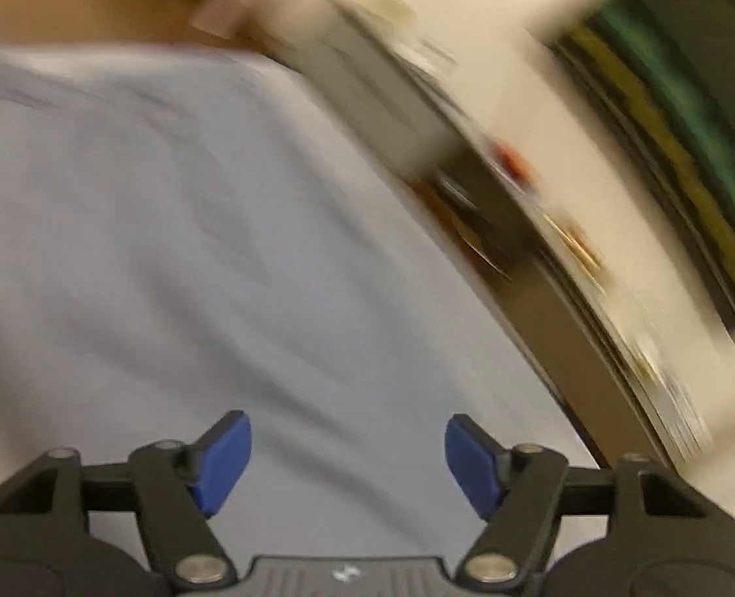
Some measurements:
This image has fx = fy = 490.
Prompt: which is deeper the spot at (697, 355) or the pale blue-grey garment at (136, 261)
Response: the spot at (697, 355)

Prompt: Camera distance of the spot at (647, 477)?
Response: ~8 cm

Prompt: Estimate the camera's range to the spot at (432, 170).
Response: ~161 cm

Prompt: I'm checking: the spot at (190, 22) further than 90 cm from the camera?
Response: yes

